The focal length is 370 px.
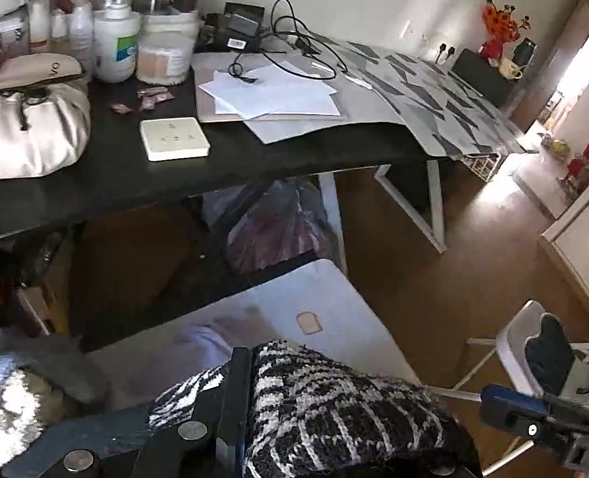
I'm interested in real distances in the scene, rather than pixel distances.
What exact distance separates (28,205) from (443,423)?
426 mm

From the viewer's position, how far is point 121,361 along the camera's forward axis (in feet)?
1.440

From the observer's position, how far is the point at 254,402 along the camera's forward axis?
83 mm

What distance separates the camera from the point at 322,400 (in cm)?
7.6

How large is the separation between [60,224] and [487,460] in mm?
1512

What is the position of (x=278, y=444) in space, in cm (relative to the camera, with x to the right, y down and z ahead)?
(-0.2, 4.1, 6.6)

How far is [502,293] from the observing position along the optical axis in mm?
1674

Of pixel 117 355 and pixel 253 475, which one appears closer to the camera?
pixel 253 475

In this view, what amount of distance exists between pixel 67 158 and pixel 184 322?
289mm

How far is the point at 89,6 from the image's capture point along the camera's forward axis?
41.6 centimetres

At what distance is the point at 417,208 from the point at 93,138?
5.196ft

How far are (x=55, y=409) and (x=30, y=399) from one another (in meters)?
0.037

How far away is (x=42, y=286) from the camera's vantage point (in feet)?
1.932

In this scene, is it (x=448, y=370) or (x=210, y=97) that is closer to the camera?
(x=210, y=97)

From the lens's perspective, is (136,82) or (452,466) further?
(136,82)

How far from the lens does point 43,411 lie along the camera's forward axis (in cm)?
22.4

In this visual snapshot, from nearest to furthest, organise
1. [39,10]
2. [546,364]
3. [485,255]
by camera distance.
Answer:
1. [39,10]
2. [546,364]
3. [485,255]

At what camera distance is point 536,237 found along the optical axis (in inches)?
89.40

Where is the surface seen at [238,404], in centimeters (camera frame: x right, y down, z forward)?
(-1.3, 4.0, 8.2)

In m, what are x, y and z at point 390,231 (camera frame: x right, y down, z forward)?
(0.433, -0.035, 1.625)

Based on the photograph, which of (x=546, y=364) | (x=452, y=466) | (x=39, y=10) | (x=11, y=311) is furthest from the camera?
(x=546, y=364)

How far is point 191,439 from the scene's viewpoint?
0.229ft

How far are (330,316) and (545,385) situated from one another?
0.759m
